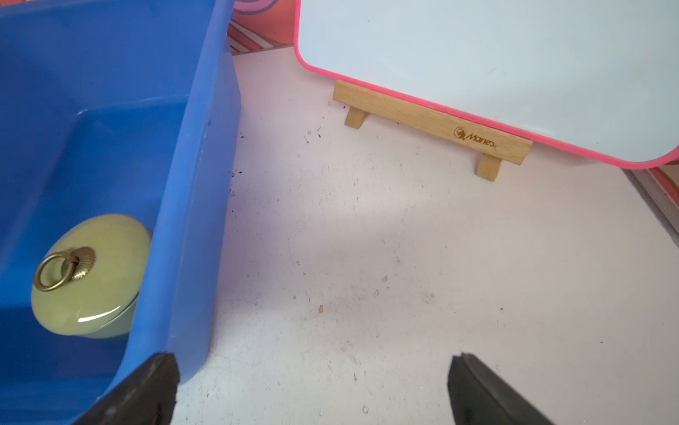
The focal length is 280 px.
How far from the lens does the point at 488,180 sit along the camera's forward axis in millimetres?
312

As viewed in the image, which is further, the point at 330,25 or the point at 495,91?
the point at 330,25

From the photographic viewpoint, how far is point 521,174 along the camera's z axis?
0.317 metres

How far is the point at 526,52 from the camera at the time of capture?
24.2cm

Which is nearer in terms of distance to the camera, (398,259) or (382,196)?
(398,259)

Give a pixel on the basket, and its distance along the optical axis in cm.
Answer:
[199, 153], 18.7 cm

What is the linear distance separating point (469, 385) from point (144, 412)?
93 millimetres

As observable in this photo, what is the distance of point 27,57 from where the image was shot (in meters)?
0.326

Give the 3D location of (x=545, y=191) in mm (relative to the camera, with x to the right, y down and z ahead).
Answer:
(208, -20, 306)

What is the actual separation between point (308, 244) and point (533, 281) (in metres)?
0.205

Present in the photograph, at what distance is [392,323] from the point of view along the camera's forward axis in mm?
249

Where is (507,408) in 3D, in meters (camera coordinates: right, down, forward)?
(0.042, 0.046, 0.076)

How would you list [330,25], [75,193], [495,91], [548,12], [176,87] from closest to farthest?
1. [548,12]
2. [495,91]
3. [330,25]
4. [75,193]
5. [176,87]

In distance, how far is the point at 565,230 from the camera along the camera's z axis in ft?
0.936

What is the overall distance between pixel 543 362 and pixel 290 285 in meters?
0.212

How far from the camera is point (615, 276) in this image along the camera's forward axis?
0.265 m

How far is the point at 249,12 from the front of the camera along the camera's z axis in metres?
0.433

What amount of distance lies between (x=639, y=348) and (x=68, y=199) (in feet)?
1.901
